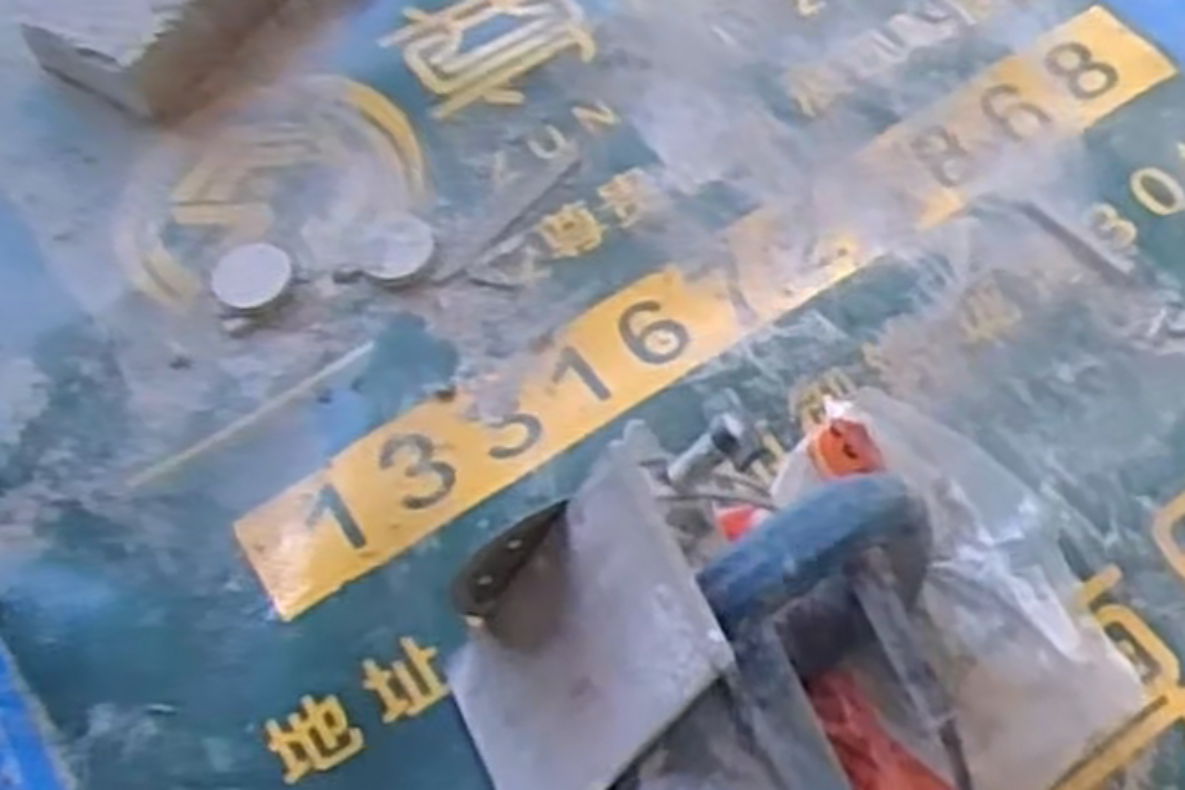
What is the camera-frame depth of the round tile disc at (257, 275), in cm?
75.6
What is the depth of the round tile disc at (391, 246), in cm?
76.1
